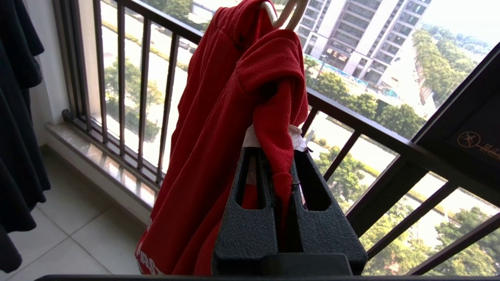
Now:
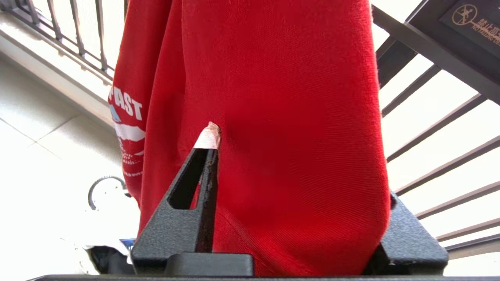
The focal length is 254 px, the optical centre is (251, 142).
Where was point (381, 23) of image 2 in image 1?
[388, 144]
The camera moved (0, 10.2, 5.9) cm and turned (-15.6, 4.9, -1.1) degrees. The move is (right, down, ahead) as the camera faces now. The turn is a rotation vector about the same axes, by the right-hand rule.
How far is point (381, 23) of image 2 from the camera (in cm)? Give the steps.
Same point in image 1: (388, 144)
Lens distortion: small
With the camera's turn undone = (388, 144) rotated by (15.6, -4.9, 1.1) degrees = (366, 77)
Parallax in y = 77 − 23 = 54 px
Pixels from centre = 77 − 142 = -65 px
Depth = (focal length × move down − pixels from centre × move ahead) / parallax = (254 × 10.2 − (-65) × 5.9) / 54 = (2590.8 − (-383.5)) / 54 = 2974.3 / 54 = 55.1 cm
